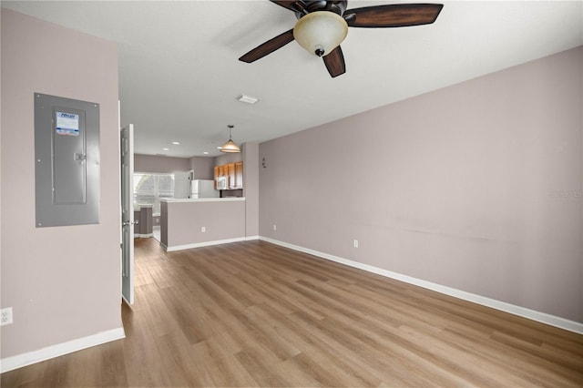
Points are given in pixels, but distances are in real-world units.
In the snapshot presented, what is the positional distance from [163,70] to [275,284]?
2881mm

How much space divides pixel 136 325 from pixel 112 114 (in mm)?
1944

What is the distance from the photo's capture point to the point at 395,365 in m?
1.82

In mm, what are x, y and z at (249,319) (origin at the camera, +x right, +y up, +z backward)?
(-421, -1245, -2467)

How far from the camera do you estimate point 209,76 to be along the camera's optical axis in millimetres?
2795

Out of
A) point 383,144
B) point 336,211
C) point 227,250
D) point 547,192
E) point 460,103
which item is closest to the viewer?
point 547,192

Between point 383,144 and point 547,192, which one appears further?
point 383,144

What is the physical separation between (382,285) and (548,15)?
305 centimetres

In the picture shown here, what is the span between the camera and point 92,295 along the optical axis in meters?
2.05

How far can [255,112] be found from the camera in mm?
4051

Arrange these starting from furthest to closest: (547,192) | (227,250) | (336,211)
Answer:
1. (227,250)
2. (336,211)
3. (547,192)

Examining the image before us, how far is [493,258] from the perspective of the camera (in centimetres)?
272

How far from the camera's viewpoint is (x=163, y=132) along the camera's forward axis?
535 centimetres

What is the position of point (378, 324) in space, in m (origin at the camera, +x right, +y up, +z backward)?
(0.84, -1.26, -2.38)

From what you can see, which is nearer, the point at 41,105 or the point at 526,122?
the point at 41,105

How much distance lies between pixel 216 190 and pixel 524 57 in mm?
8171

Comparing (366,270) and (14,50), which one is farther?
(366,270)

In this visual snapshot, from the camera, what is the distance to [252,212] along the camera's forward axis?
6543 mm

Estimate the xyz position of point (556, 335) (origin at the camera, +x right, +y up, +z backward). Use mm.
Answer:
(2344, -1255, -2197)

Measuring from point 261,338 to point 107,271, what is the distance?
4.71ft

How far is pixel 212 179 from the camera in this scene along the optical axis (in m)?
9.38

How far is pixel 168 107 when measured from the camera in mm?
3754

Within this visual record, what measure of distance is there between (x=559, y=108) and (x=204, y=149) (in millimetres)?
7438
